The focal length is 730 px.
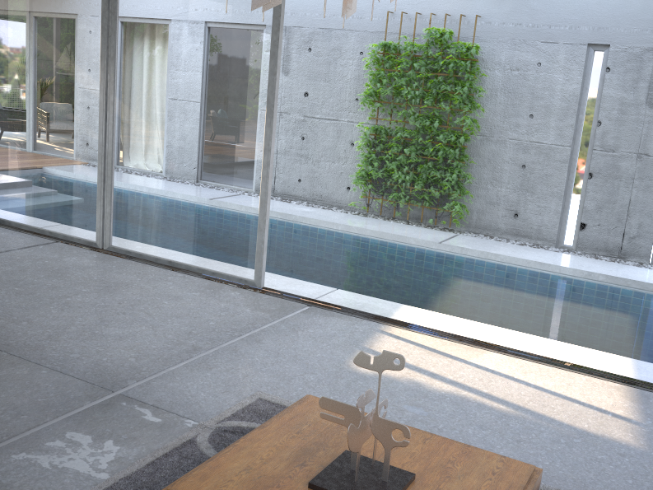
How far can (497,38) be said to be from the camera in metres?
9.03

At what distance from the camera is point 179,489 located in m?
2.56

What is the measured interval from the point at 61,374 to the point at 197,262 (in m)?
2.42

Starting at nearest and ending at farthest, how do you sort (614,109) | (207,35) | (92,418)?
(92,418) → (207,35) → (614,109)

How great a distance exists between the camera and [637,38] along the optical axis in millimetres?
8276

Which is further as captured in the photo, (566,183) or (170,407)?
(566,183)

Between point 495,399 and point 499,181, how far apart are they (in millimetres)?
5305

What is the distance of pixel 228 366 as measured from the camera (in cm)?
456

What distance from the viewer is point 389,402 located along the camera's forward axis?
425cm

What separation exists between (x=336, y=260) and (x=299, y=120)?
11.4ft

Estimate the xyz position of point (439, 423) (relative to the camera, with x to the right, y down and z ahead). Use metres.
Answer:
(0.62, 0.99, 4.03)

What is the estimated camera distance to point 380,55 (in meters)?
9.68

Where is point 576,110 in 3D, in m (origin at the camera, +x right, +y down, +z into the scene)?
(3.00, -1.61, 8.72)

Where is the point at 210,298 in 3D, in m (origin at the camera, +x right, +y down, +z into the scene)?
(-0.93, 0.43, 5.87)

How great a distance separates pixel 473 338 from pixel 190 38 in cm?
342

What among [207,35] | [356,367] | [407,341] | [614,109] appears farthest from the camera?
[614,109]

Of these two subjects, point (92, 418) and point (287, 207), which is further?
point (287, 207)

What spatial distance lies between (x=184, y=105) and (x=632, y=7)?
209 inches

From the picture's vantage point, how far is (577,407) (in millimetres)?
4413

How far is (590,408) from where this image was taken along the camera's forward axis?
4406mm

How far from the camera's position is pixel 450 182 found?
9.39 meters

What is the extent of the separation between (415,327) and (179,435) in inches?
95.5
